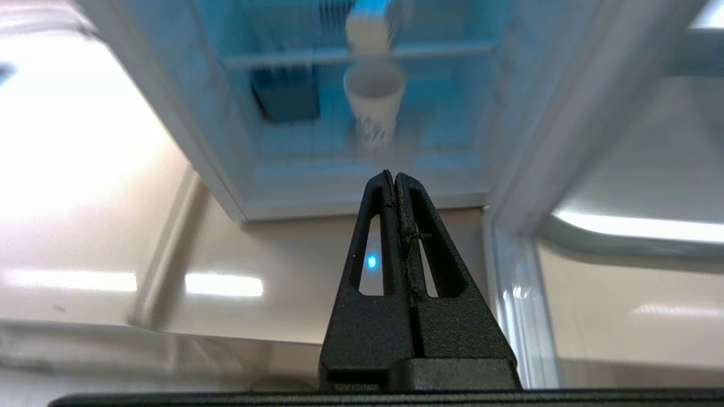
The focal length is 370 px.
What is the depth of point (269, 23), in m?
0.467
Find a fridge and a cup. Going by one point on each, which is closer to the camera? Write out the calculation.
Fridge: at (531, 71), depth ≈ 30.8 cm
Cup: at (375, 79), depth ≈ 44.1 cm
Depths: 30.8 < 44.1
Answer: fridge
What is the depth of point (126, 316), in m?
0.457
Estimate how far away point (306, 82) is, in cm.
47.6
